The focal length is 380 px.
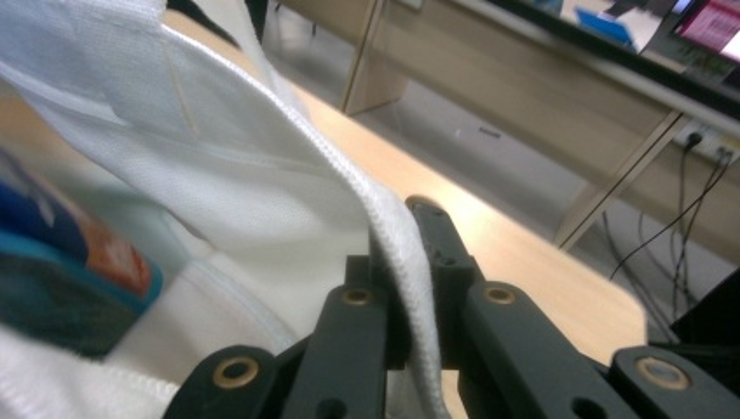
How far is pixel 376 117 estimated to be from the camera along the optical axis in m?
2.133

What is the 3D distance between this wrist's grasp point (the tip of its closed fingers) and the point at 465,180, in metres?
1.908

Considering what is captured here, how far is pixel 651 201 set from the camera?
1.387m

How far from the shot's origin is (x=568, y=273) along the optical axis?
413mm

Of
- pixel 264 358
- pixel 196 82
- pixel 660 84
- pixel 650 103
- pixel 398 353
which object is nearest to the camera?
pixel 264 358

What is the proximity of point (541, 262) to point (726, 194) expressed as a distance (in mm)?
1290

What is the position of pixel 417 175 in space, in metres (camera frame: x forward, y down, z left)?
(0.463, -0.041, -0.059)

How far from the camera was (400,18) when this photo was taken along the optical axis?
162.5 centimetres

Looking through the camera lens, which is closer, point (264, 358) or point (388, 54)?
point (264, 358)

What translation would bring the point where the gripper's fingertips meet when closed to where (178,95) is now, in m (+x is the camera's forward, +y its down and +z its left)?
(0.016, -0.045, 0.073)

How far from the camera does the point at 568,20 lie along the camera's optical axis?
37.17 inches

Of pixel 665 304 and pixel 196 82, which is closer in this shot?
pixel 196 82

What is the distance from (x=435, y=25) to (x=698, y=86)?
0.978 meters

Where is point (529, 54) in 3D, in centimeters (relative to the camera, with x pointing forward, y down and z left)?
(140.2, -57.2, -59.5)

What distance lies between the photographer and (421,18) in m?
1.573

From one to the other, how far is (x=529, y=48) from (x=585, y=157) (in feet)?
1.543

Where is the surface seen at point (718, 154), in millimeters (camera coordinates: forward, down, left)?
(1211, -175, -1121)

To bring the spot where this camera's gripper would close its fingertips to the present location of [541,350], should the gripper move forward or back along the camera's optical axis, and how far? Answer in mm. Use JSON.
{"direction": "back", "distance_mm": 56}

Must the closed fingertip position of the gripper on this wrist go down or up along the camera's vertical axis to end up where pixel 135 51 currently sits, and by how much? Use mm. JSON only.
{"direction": "up", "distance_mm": 57}

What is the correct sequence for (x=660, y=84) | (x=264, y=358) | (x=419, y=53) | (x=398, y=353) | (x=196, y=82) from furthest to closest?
(x=419, y=53) > (x=660, y=84) > (x=196, y=82) > (x=398, y=353) > (x=264, y=358)

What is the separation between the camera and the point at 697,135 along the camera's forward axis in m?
1.223

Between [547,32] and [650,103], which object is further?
[650,103]

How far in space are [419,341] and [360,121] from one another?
202.8cm

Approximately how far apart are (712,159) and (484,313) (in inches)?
63.24

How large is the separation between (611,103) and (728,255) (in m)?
0.662

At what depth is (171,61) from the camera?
4.66 inches

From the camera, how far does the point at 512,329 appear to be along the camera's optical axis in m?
0.061
